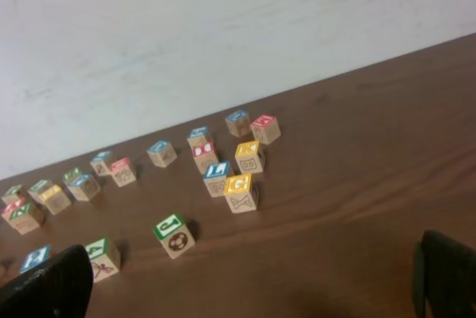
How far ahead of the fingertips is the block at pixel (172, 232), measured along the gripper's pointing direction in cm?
The block at pixel (172, 232) is 19.1 cm ahead.
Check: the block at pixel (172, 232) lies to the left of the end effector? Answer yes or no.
Yes
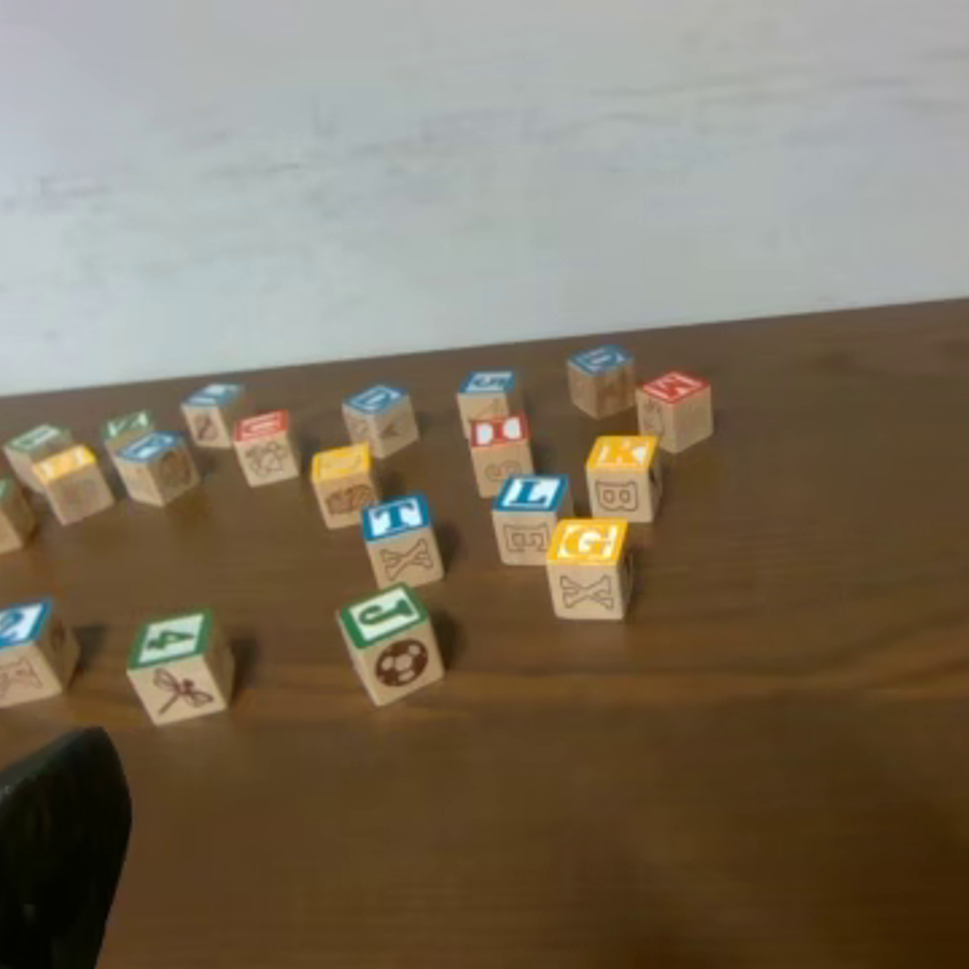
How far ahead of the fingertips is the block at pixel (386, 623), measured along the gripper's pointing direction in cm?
The block at pixel (386, 623) is 20.6 cm ahead.
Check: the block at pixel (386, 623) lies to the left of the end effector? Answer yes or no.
Yes
